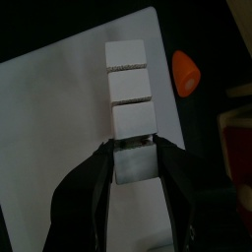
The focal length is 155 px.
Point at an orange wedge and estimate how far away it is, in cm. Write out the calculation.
Location: (186, 69)
Edge pixels: (172, 74), (198, 71)
Apparent span = √((198 - 172)² + (74 - 71)²) = 26 px
True span ≈ 3.0 cm
Distance = focal length · true span / apparent span = 155 · 3.0 / 26 = 17.9 cm
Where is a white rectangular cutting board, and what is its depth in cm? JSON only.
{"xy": [59, 118], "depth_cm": 18.4}
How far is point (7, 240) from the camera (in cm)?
18.1
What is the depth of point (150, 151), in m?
0.106
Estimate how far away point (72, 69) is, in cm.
18.5
